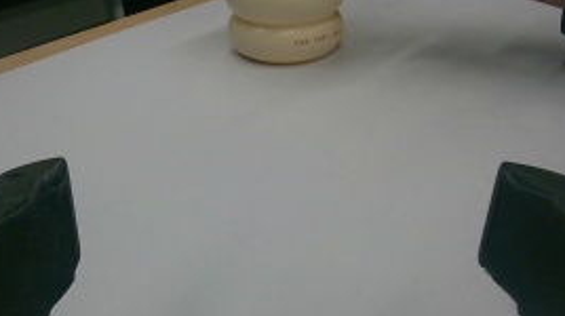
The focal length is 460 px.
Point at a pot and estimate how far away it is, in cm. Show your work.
Pixel: (285, 11)
Edges: (230, 6), (338, 6)
Size in pixels = 338 - 230 = 108 px
Real size ≈ 8.8 cm
Depth = focal length · real size / size in pixels = 460 · 8.8 / 108 = 37.5 cm
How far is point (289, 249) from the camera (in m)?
0.223
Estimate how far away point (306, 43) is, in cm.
37.7
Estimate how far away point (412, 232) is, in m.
0.227
